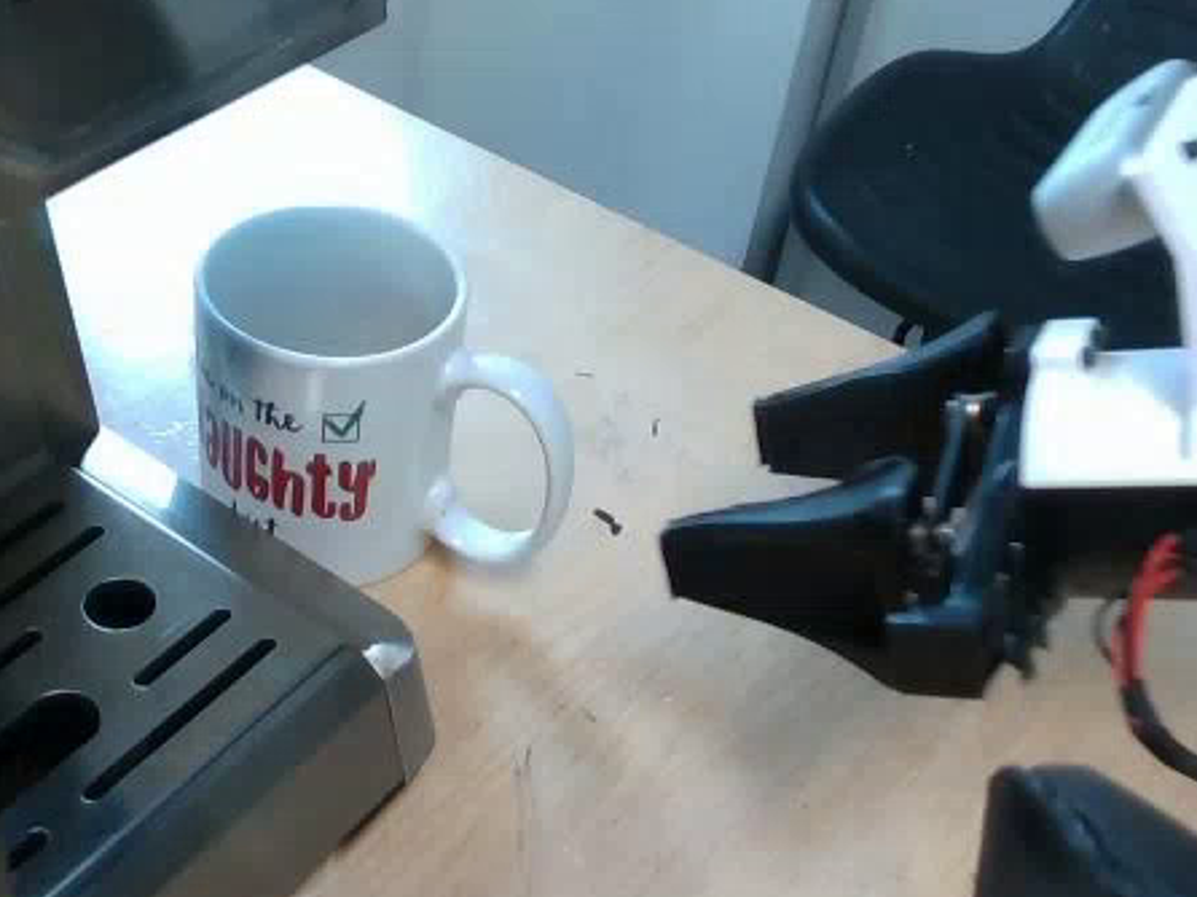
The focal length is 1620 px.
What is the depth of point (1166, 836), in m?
0.103
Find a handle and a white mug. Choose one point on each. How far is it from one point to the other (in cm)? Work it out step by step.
Handle: at (497, 374), depth ≈ 47.2 cm
White mug: at (336, 366), depth ≈ 45.1 cm
Offset in the image plane ≈ 4.5 cm
Depth offset = 47.2 - 45.1 = 2.1 cm
Distance = √(offset in the image plane² + depth offset²) = √(4.5² + 2.1²) = 5.0 cm
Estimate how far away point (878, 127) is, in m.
1.177
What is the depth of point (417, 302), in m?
0.505
